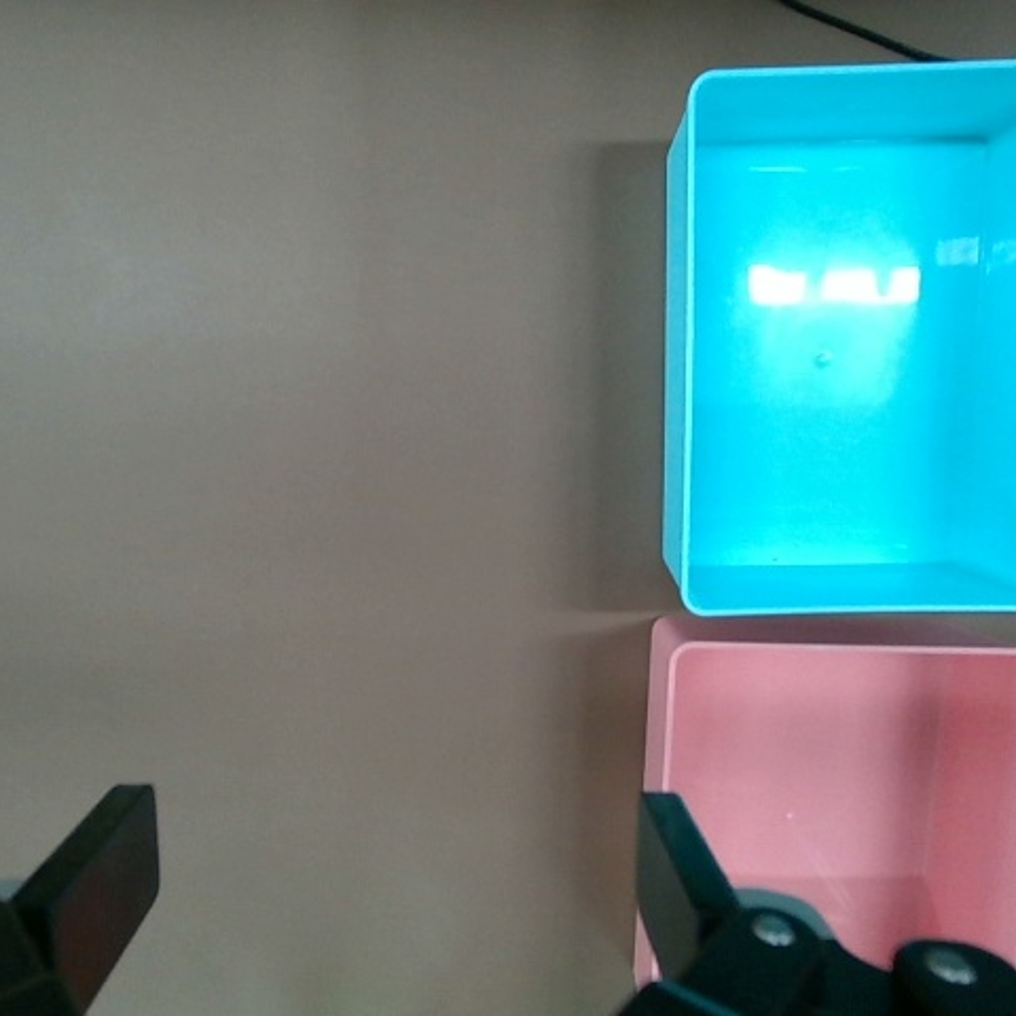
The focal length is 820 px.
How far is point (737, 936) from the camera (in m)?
0.104
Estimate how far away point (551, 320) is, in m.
0.588
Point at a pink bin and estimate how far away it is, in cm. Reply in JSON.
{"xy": [856, 767], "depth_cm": 62.1}
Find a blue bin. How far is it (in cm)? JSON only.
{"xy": [887, 231], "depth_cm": 57.1}
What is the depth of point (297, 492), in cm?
61.0
